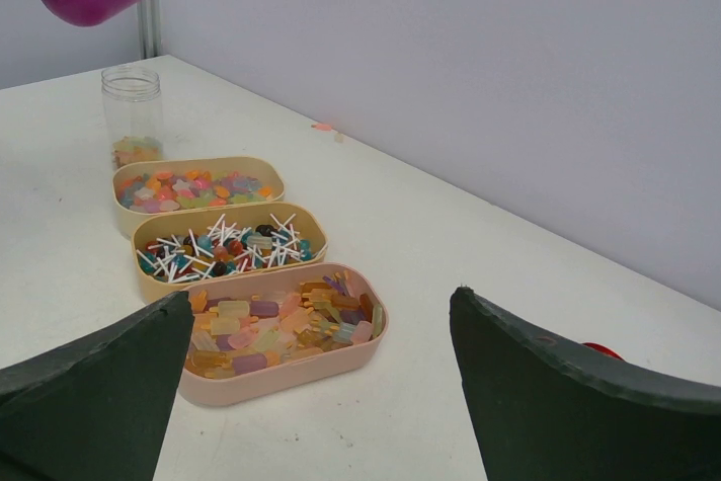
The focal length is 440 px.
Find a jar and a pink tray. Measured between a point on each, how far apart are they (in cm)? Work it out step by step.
Jar: at (131, 81), depth ≈ 50.1 cm
Pink tray: at (202, 390), depth ≈ 32.4 cm
Difference across the image ≈ 32.5 cm
Depth difference = 50.1 − 32.4 = 17.7 cm
Total distance = √(difference across the image² + depth difference²) = √(32.5² + 17.7²) = 37.0 cm
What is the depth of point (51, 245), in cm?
44.0
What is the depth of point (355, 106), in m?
0.725
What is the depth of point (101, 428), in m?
0.087
